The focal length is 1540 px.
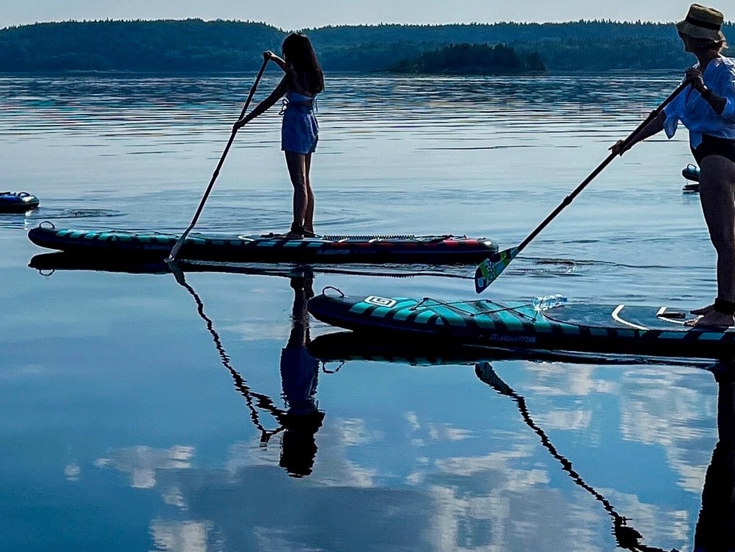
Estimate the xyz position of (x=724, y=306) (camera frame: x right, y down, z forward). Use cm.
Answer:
(272, 23, 1172)

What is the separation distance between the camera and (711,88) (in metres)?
11.4

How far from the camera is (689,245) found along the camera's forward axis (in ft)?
60.0

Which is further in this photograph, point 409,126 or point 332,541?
point 409,126

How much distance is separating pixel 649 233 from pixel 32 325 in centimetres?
914

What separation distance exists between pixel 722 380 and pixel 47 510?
16.3ft

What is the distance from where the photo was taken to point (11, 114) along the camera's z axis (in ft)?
197

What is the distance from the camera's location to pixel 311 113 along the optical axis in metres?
17.3

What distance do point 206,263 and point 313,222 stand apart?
152 inches

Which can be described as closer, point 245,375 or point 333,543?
point 333,543

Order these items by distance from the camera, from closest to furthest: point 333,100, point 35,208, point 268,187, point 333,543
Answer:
point 333,543 → point 35,208 → point 268,187 → point 333,100

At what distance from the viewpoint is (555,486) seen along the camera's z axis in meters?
8.03

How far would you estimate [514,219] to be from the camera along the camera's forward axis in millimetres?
21289

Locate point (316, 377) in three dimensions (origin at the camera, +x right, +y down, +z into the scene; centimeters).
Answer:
(-36, 70, 1092)

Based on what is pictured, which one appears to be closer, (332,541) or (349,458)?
(332,541)

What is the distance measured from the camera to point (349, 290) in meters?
15.0

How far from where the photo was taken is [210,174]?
2997 cm

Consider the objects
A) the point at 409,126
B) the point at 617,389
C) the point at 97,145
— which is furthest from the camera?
the point at 409,126

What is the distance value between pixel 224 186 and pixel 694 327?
16280mm

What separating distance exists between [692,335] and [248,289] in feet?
17.5

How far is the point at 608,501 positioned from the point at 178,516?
6.94 ft

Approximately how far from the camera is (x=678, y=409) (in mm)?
9780

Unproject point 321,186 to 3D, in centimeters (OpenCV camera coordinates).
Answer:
(-80, -156, 2689)
